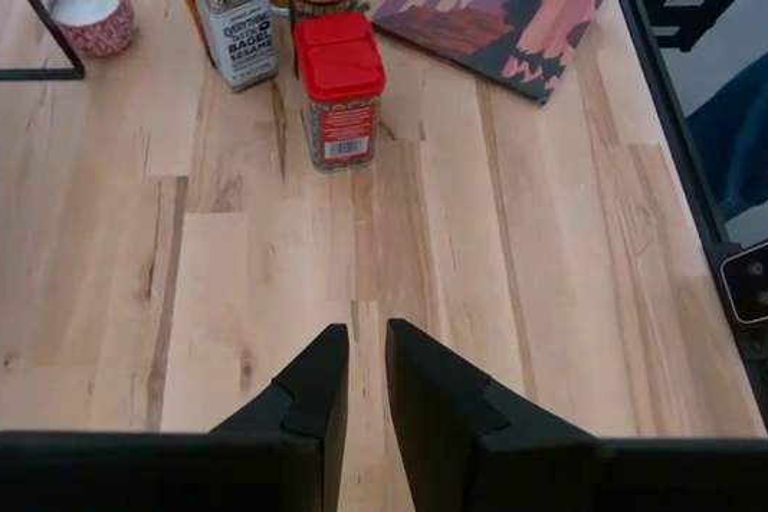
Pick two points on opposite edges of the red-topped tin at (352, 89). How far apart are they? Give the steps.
True size ~ 4.6 cm
Opposite edges: (307, 95), (384, 85)
Size in pixels = sqrt((384 - 307)**2 + (95 - 85)**2) = 78 px
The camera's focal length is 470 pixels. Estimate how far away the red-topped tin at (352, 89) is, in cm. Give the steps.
Distance from the camera = focal length * true size / size in pixels = 470 * 4.6 / 78 = 27.7 cm
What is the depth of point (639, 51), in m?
0.389
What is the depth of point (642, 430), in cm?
27.6
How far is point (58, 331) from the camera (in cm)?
30.0
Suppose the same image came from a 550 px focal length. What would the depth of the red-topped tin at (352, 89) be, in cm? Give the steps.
Distance from the camera = focal length * true size / size in pixels = 550 * 4.6 / 78 = 32.4 cm
